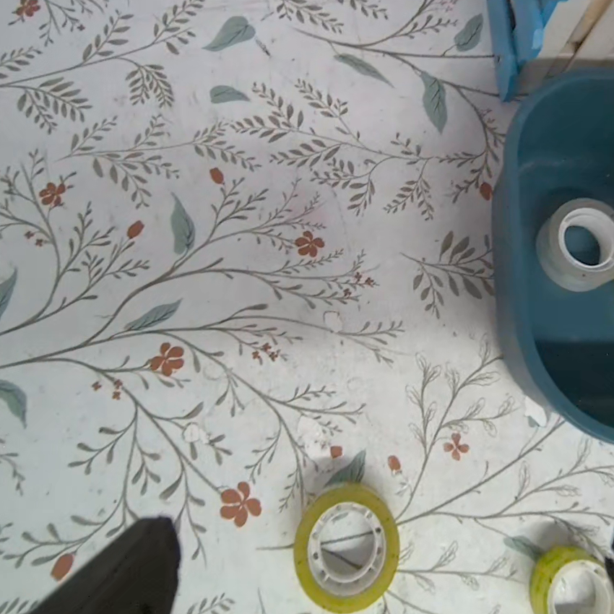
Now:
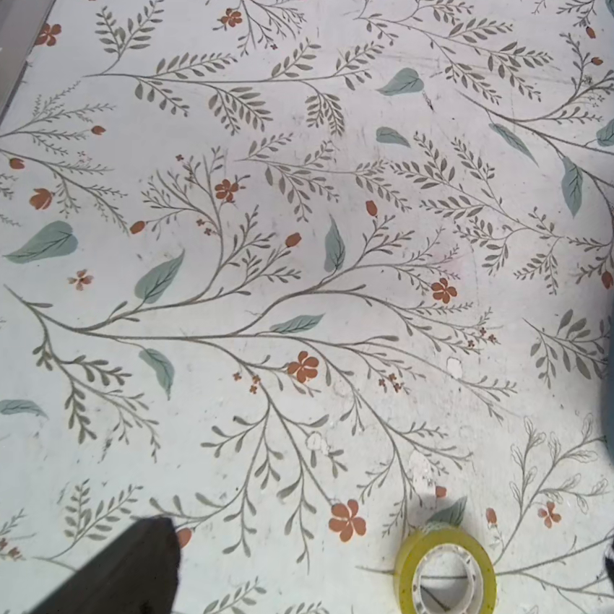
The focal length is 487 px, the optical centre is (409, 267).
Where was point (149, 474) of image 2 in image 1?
[16, 509]
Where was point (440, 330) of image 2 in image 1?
[312, 286]
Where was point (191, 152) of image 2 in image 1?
[7, 162]
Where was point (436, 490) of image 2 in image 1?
[331, 450]
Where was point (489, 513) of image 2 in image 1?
[391, 460]
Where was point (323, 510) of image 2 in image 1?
[212, 500]
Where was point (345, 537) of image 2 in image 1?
[240, 522]
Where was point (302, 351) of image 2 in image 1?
[163, 343]
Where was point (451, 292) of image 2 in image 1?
[318, 244]
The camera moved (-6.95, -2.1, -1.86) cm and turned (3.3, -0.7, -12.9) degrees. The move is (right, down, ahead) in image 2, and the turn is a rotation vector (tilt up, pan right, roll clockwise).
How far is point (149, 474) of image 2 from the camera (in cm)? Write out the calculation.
Match in image 1: (16, 509)
Lens distortion: small, but non-square pixels can throw off triangulation
Depth: about 23.6 cm
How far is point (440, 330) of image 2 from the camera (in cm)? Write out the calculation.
Match in image 1: (312, 286)
Lens distortion: small
With the camera's turn undone = (312, 286) rotated by (-3.3, 0.7, 12.9) degrees = (313, 292)
Parallax in x = 313 - 440 = -127 px
Pixels from centre = 313 - 409 = -96 px
Depth = (focal length * move right - pixels from centre * move ahead) / parallax = (487 * (-6.95) - (-96) * (-1.86)) / (-127) = (-3384.65 - 178.56) / (-127) = -3563.21 / (-127) = 28.1 cm
